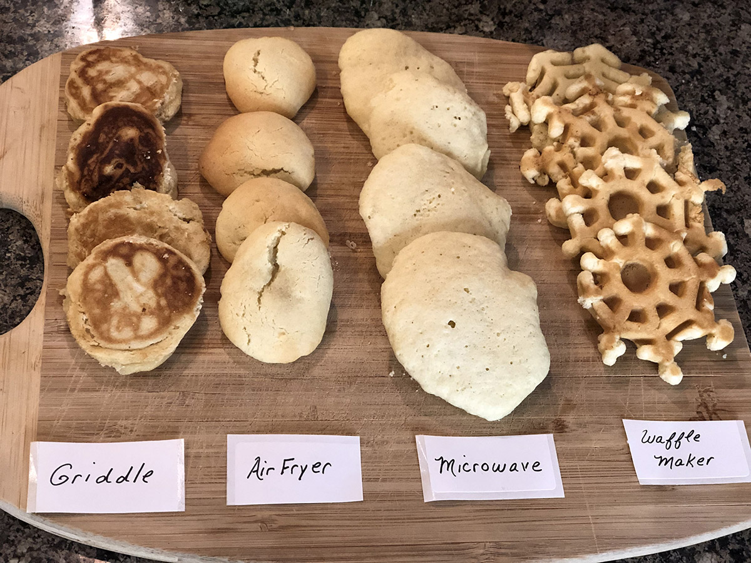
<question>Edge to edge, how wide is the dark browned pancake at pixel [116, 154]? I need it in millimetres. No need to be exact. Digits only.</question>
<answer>68</answer>
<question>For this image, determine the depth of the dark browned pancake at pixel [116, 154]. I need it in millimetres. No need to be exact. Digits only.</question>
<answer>529</answer>
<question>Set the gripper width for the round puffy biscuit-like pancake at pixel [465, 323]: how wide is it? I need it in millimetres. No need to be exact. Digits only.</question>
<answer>85</answer>
